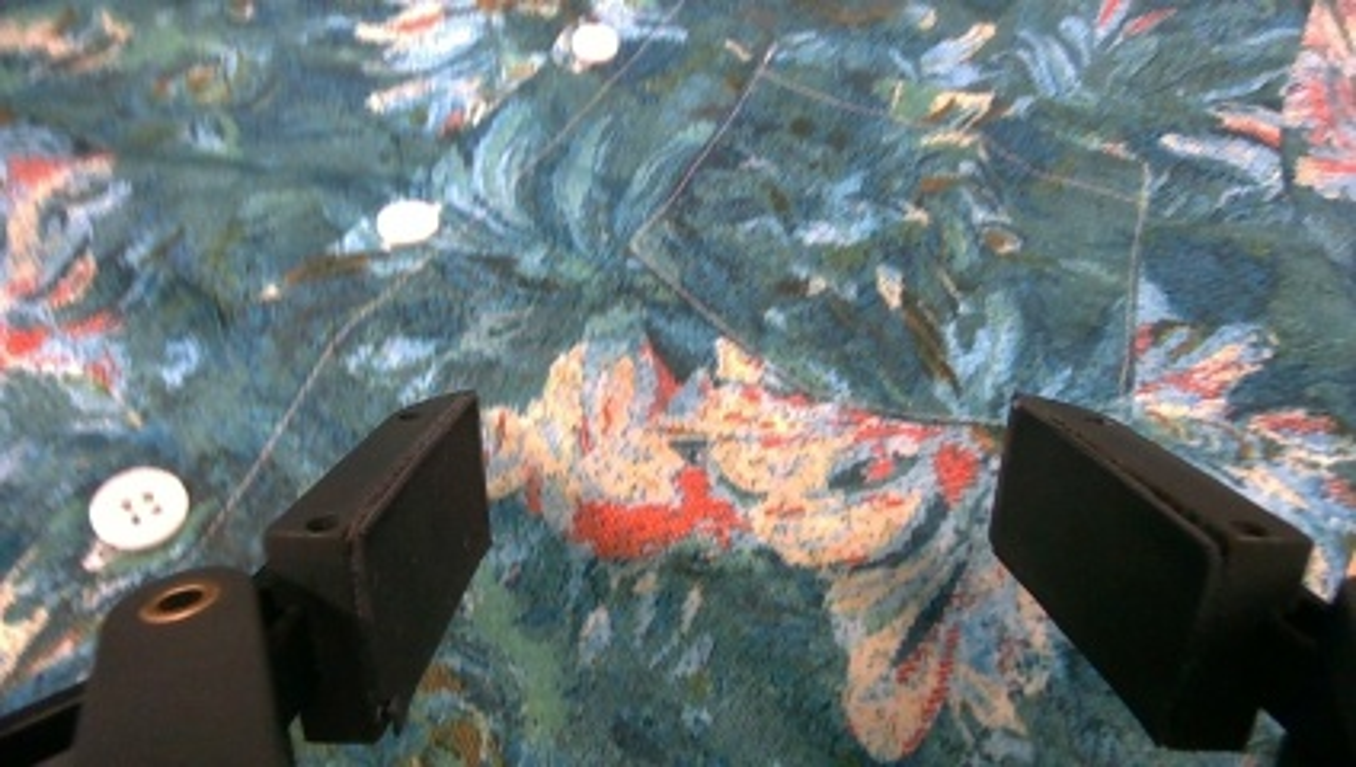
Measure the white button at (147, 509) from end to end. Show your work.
Real span ≈ 1.7 cm
Endpoints: (91, 509), (187, 509)
Apparent span = 187 - 91 = 96 px
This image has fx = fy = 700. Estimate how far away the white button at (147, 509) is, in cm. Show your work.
Depth = focal length × real span / apparent span = 700 × 1.7 / 96 = 12.4 cm
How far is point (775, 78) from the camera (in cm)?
18.7
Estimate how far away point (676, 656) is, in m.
0.11
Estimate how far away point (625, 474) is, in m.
0.13
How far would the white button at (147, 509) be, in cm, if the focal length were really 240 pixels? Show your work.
Depth = focal length × real span / apparent span = 240 × 1.7 / 96 = 4.2 cm
